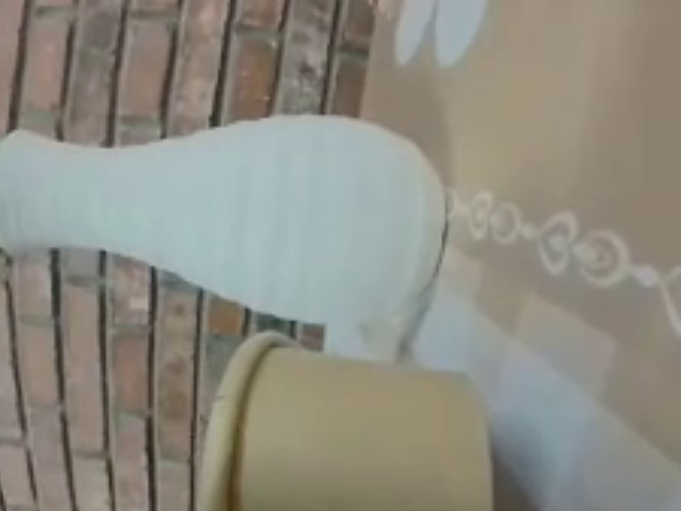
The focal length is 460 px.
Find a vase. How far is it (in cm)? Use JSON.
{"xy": [292, 216], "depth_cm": 19.5}
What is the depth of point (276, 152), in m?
0.193
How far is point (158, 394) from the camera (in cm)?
57.7
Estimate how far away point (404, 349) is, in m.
0.258
